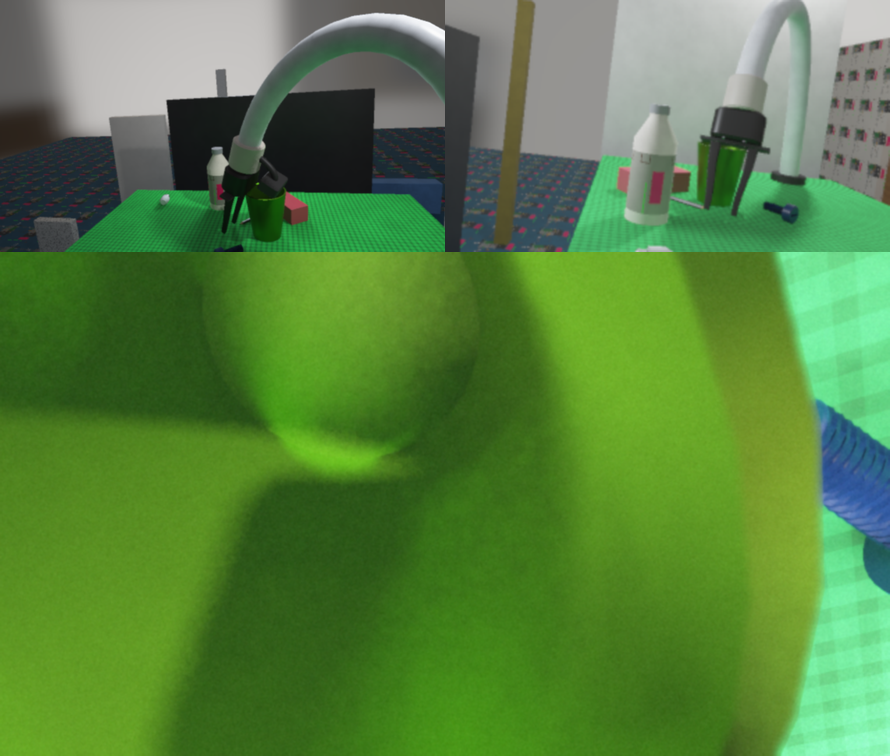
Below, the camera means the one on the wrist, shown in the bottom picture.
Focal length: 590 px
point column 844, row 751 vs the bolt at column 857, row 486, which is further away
Point column 844, row 751.
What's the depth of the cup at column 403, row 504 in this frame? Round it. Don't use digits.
Eleven centimetres.
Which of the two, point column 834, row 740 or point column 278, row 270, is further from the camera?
Point column 834, row 740.
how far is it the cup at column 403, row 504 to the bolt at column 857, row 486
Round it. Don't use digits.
Nine centimetres.
